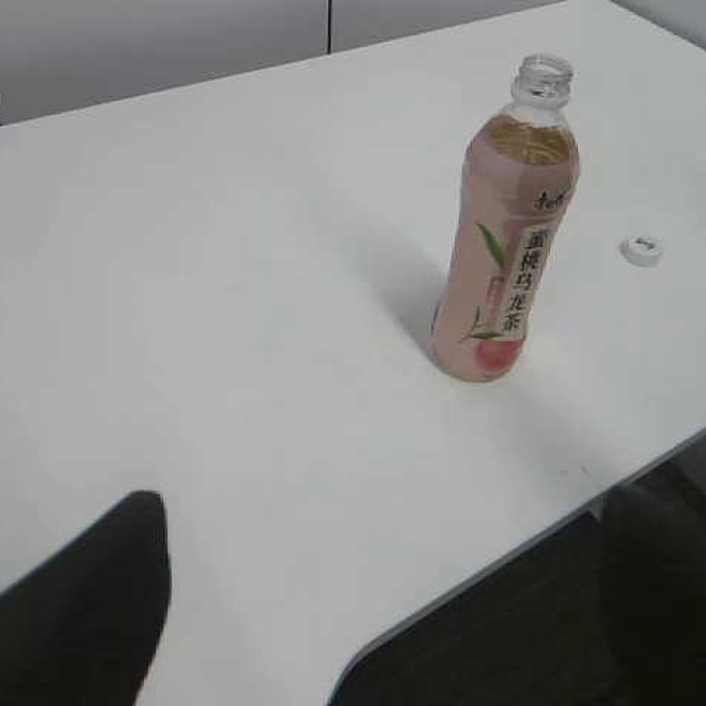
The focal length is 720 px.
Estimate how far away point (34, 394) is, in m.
0.380
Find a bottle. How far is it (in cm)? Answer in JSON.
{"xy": [522, 165], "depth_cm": 31.3}
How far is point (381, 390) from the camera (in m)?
0.400
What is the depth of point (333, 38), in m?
0.711
